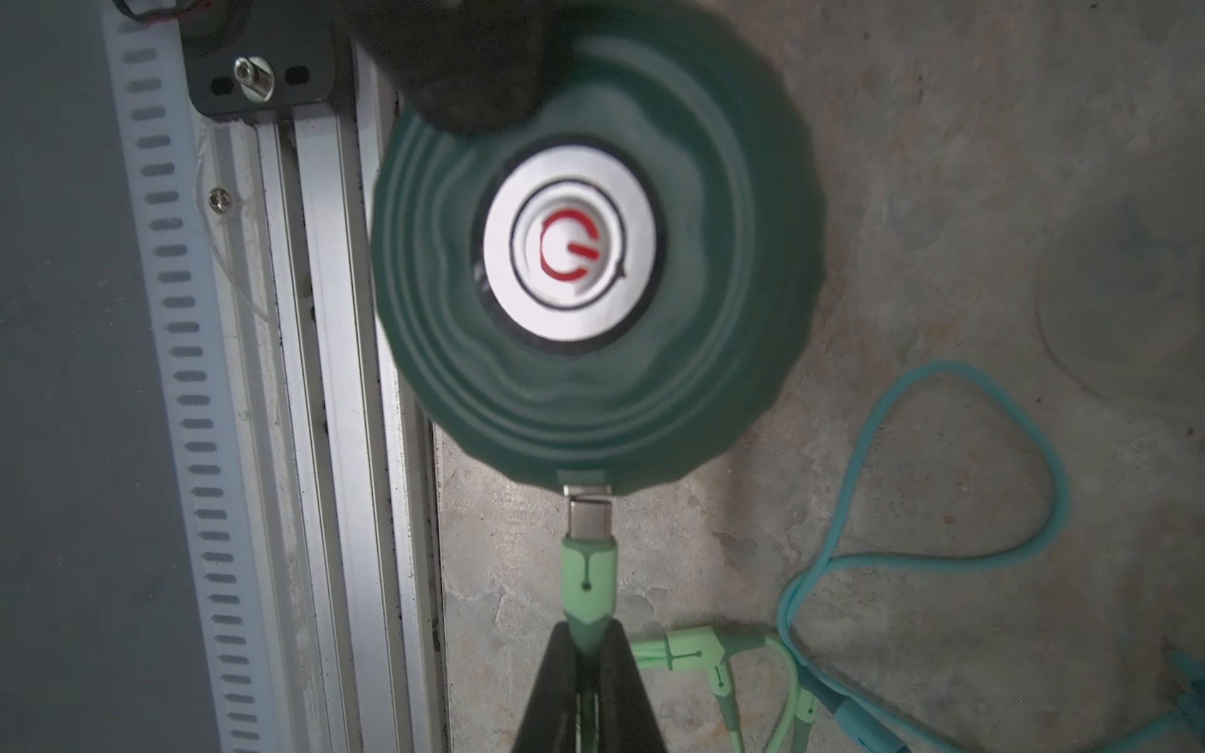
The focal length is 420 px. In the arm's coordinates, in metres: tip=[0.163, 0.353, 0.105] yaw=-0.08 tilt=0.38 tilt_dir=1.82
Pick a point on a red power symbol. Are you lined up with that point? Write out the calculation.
Red power symbol: at (567, 254)
Spot straight below the gripper: (613, 500)
Error right in the image ≈ 0.000 m
Error up in the image ≈ 0.074 m
Image right, in the arm's axes = (cos(yaw), sin(yaw)) = (cos(-0.08), sin(-0.08)) = (0.997, -0.080)
Image up, in the arm's axes = (-sin(yaw), cos(yaw)) = (0.080, 0.997)
Move = error right * image right + error up * image up = 0.000 * (0.997, -0.080) + 0.074 * (0.080, 0.997) = (0.006, 0.074) m
Target = tip + move = (0.163, 0.353) + (0.006, 0.074) = (0.169, 0.427) m
Length of the move = sqrt(0.006^2 + 0.074^2) = 0.074 m
Lined up (within 0.02 m)? 0.074 >= 0.02, so no
